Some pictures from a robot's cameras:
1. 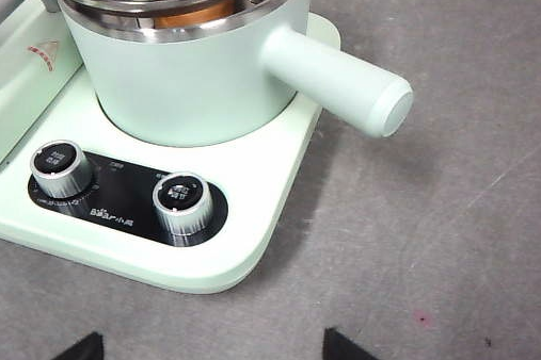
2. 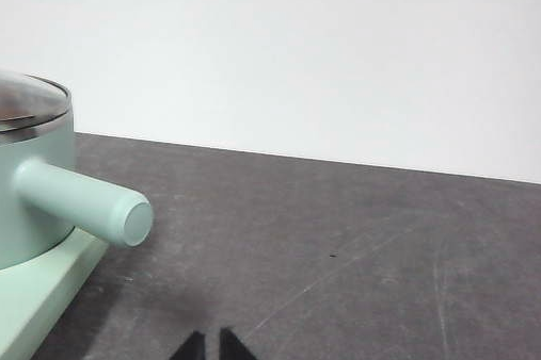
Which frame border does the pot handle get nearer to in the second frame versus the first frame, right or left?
left
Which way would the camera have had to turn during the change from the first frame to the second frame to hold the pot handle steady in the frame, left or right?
left
